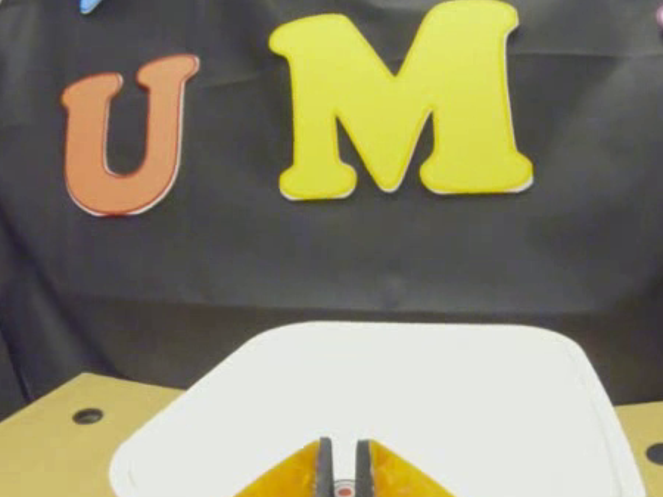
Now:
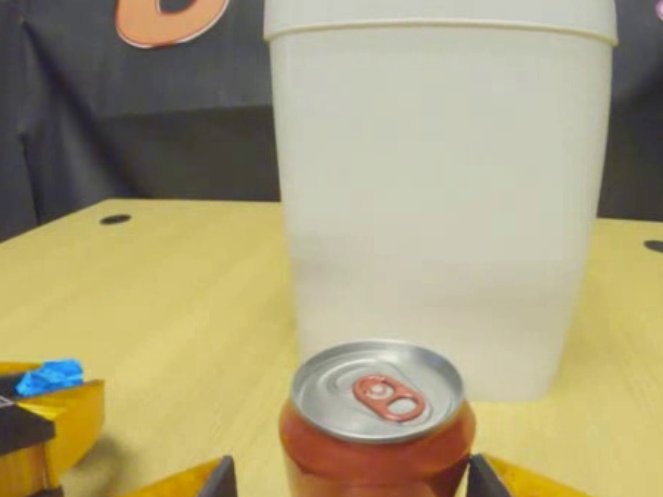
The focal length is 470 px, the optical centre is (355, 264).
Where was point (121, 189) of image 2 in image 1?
[98, 368]
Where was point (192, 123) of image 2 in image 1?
[157, 308]
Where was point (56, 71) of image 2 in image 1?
[14, 228]
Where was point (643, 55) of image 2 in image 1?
out of view
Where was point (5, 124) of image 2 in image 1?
out of view
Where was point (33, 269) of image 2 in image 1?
[16, 492]
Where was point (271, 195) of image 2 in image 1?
hidden
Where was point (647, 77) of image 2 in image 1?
out of view
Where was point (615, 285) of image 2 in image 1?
out of view
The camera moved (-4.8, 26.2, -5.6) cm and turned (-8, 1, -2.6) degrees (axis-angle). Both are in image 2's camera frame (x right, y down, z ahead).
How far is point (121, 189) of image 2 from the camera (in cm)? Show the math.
Match in image 1: (98, 368)
Lens distortion: too large to triangulate
Depth by eye ≈ 89.1 cm
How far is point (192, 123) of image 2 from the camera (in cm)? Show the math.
Match in image 1: (157, 308)
Lens distortion: too large to triangulate
Depth by eye ≈ 79.9 cm
